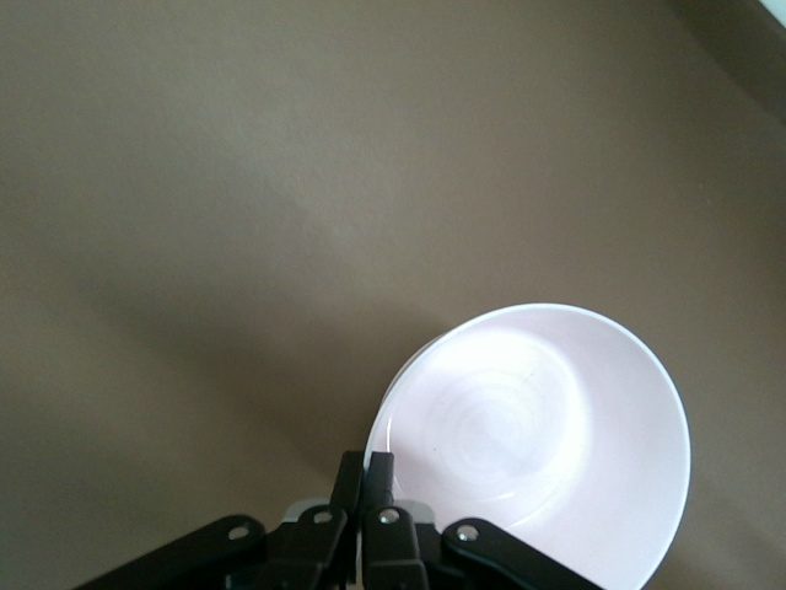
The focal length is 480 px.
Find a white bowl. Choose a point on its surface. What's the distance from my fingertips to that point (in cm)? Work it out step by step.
Where the fingertips would meet: pixel (366, 480), depth ≈ 16.4 cm
White bowl: pixel (536, 423), depth ≈ 20.0 cm
Ahead = object depth − fingertip depth = 20.0 − 16.4 = 3.6 cm
Right of the fingertips ≈ 6.9 cm
Down from the fingertips ≈ -1.0 cm
Total distance = √(ahead² + right² + down²) = √(3.6² + 6.9² + (-1.0)²) = 7.8 cm
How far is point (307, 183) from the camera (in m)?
0.284
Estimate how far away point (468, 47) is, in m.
0.292
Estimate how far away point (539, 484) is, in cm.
20.0
